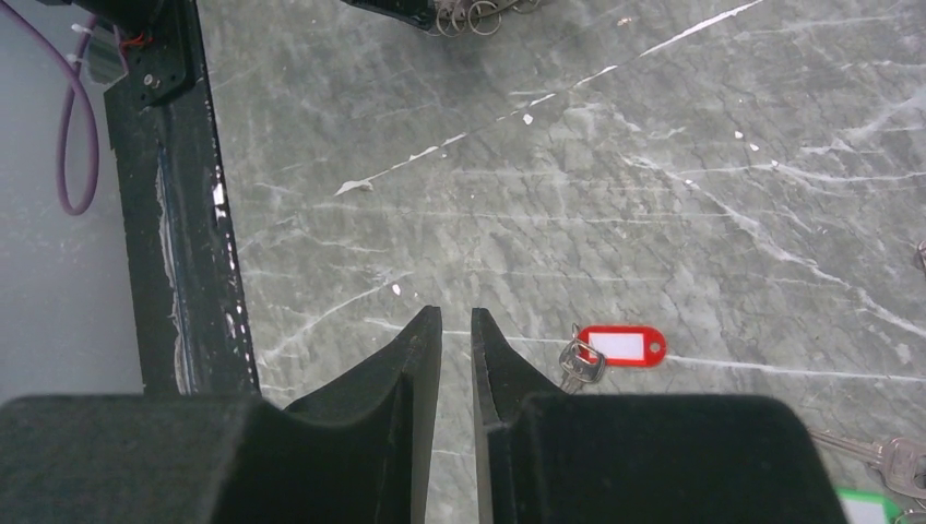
Would sliding the bare metal key located at (x=887, y=450) a little leftward in the image bring it nearer to the red key located at (x=621, y=345)?
yes
To drag the red key located at (x=621, y=345) toward the centre of the photo, which way should it be pulled, right or left?
left
To set a cup down right next to the bare metal key located at (x=887, y=450), which side of the image should it go on, left or right?
right
